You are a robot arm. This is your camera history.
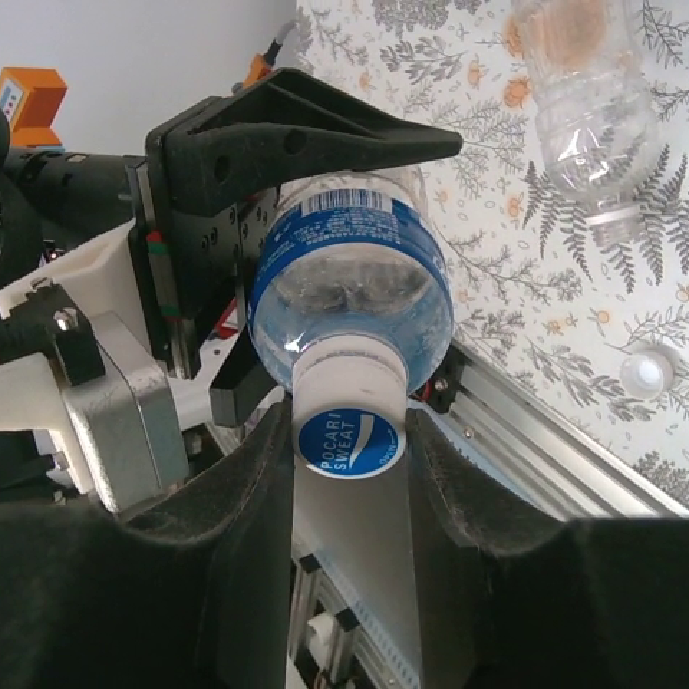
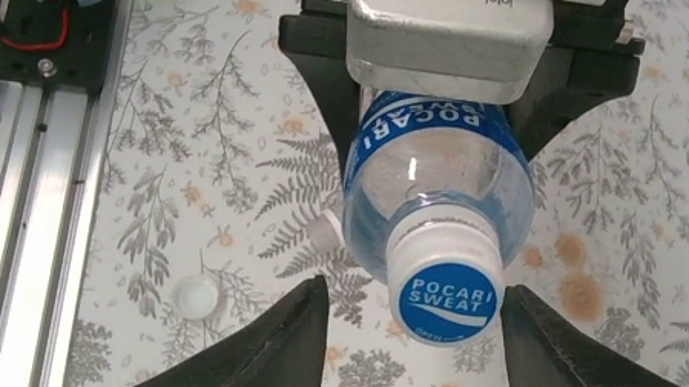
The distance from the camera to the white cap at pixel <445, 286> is fifteen centimetres.
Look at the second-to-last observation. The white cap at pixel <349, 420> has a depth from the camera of thirteen centimetres.
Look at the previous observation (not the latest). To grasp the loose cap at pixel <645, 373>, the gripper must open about three centimetres.
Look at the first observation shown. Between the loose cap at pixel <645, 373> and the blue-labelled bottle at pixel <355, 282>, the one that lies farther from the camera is the loose cap.
